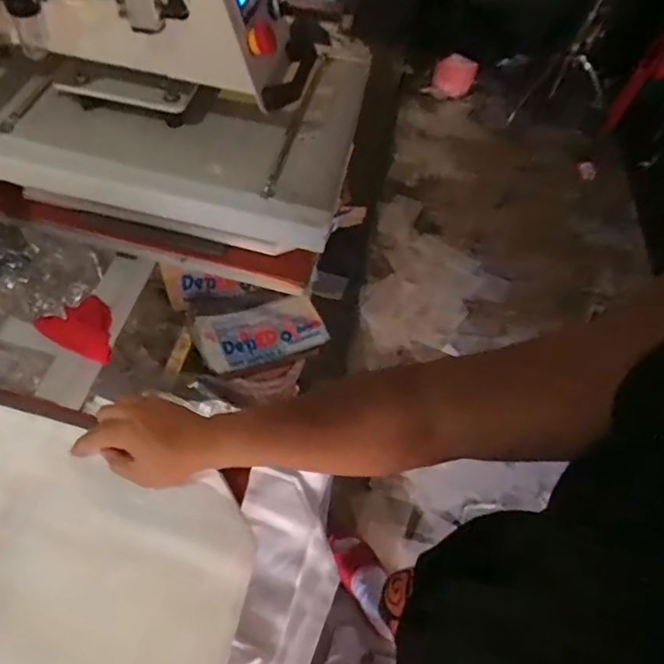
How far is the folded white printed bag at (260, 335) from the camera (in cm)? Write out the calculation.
Edges: (196, 348), (323, 321)
Physical size ≈ 27.8 cm
Size in pixels = √((323 − 196)² + (348 − 321)²) = 130 px
Focal length ≈ 530 px
Distance = focal length × physical size / size in pixels = 530 × 27.8 / 130 = 113.3 cm
